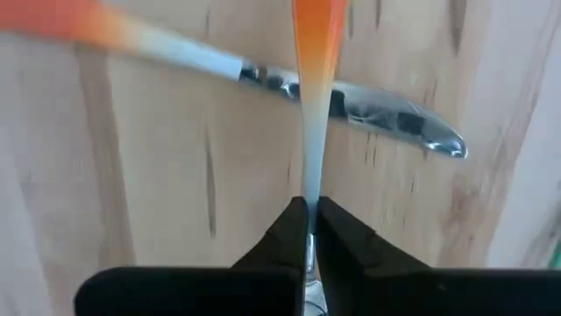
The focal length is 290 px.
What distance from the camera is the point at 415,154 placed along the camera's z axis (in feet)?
0.486

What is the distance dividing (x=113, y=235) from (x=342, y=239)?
4.44 inches

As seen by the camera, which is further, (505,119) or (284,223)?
(505,119)

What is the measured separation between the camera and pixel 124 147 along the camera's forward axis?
0.394 ft

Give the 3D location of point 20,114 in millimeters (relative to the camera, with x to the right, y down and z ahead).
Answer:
(-102, -17, 109)

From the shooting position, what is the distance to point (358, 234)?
0.073 meters

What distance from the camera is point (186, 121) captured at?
0.121 m

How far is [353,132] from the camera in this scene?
13.8 centimetres

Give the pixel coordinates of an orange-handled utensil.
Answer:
[315, 70]

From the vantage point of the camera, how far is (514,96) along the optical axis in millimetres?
148

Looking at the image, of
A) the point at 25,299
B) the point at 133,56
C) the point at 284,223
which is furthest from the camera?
the point at 25,299

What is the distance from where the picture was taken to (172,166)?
0.126 m

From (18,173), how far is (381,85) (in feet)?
0.525

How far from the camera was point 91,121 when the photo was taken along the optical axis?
0.115 metres

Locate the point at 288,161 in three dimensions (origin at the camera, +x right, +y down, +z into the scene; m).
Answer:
(0.003, 0.001, 0.136)

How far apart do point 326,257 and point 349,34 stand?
9.3cm

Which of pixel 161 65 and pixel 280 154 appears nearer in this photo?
pixel 161 65
